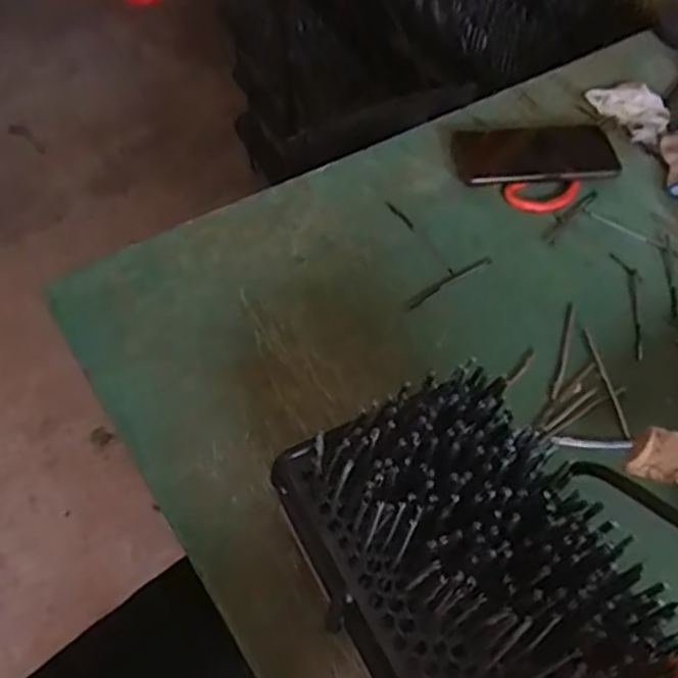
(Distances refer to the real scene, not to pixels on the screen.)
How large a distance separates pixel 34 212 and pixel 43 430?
1.662 feet

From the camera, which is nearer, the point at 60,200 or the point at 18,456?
the point at 18,456

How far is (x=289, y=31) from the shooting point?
137.4 centimetres

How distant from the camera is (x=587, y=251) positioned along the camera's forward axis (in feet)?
2.11

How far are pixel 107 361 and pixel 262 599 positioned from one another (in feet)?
0.75

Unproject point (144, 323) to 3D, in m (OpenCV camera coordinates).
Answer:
(-0.168, -0.014, 0.583)

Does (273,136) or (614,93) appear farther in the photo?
(273,136)

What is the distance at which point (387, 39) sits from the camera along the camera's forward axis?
124.4 centimetres

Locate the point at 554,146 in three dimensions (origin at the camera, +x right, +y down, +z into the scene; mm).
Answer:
(222, -198, 696)

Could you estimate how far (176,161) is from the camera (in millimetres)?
1639

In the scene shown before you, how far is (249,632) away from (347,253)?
13.32 inches

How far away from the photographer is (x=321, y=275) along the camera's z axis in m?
0.62

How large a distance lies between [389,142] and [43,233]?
1.01m

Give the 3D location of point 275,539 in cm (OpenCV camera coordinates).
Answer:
(-4.4, 14.0, 47.1)

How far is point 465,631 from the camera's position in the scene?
0.35 metres

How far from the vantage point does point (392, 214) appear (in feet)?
2.17

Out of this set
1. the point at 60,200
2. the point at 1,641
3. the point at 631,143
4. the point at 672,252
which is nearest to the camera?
the point at 672,252

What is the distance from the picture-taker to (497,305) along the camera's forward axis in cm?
59.8

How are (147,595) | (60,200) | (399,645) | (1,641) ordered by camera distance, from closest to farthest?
(399,645)
(147,595)
(1,641)
(60,200)

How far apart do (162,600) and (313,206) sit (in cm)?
37.6

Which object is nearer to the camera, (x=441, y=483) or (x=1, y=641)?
(x=441, y=483)

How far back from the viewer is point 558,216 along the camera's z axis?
2.217ft

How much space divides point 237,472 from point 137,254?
9.32 inches
